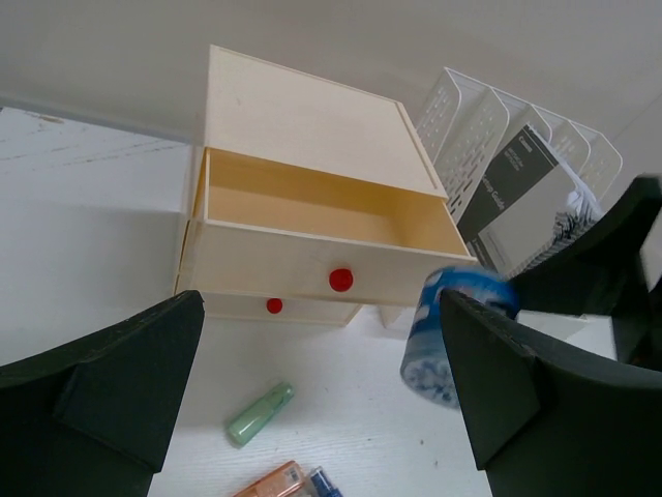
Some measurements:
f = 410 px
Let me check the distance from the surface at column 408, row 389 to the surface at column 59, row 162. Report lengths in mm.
551 mm.
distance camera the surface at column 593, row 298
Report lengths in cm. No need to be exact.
25 cm.
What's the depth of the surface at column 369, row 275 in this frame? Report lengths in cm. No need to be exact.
33 cm.
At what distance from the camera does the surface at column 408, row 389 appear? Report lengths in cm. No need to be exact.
52 cm.
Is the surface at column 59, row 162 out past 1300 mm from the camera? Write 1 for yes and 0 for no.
0
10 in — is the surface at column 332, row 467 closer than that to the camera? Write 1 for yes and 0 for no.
0
